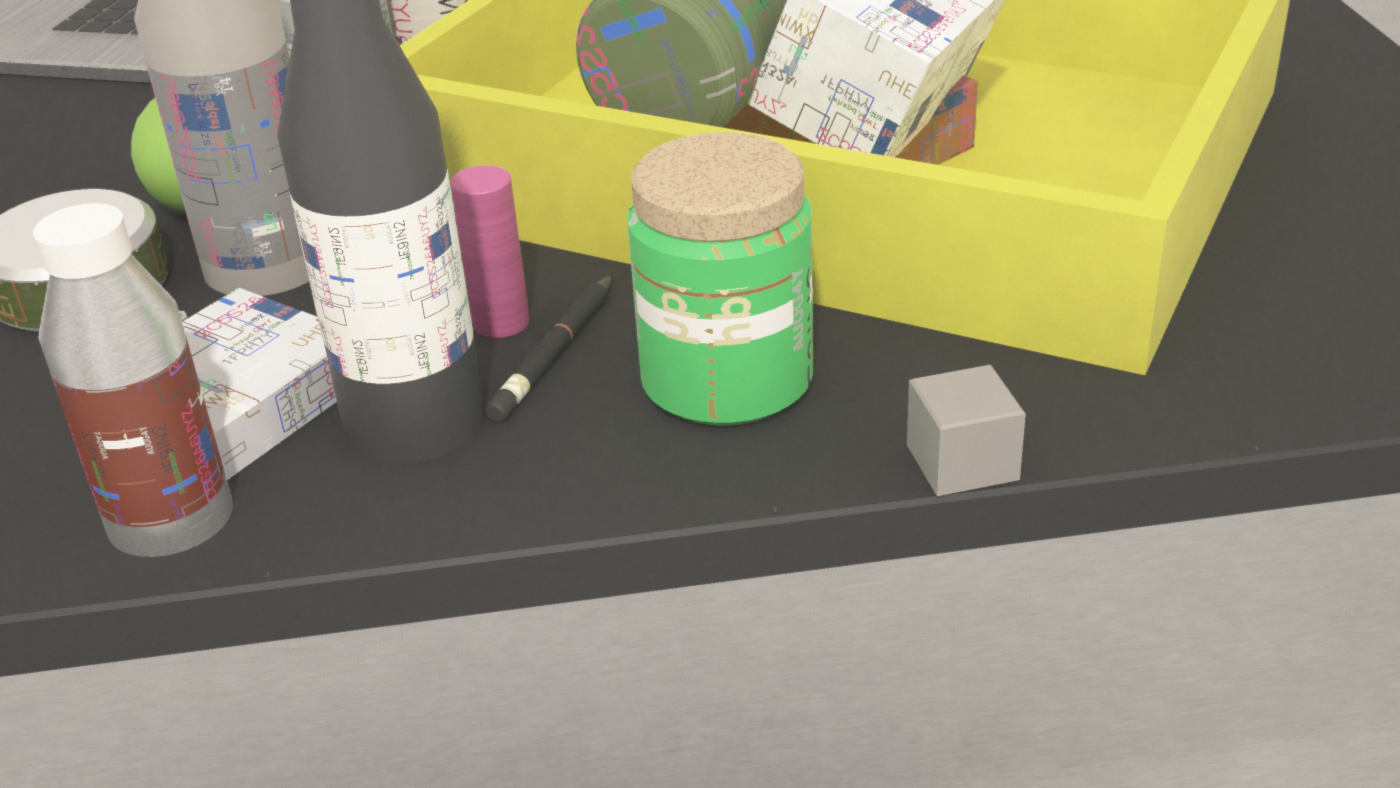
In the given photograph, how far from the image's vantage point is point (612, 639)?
1570mm

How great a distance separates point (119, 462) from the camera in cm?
58.0

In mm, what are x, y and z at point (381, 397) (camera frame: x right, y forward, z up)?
(-127, 629, -1)

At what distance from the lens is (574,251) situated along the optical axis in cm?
78.1

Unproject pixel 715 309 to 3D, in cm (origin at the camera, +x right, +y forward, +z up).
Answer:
(0.6, 61.8, 3.3)

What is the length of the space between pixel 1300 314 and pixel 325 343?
424 millimetres

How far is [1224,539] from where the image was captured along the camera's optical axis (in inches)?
64.83

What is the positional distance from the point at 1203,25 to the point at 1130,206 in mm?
284

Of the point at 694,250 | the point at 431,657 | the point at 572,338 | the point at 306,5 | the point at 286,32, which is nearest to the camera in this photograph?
the point at 306,5

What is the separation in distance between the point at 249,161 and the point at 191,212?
4.6 cm

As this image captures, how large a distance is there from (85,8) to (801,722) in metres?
0.863

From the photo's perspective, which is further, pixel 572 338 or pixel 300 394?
pixel 572 338

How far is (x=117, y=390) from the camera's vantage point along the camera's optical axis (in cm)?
56.3

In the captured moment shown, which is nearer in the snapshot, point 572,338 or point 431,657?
point 572,338

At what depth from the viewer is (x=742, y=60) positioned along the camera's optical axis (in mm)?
734

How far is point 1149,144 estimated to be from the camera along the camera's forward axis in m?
0.838

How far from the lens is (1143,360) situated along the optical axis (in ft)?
2.195
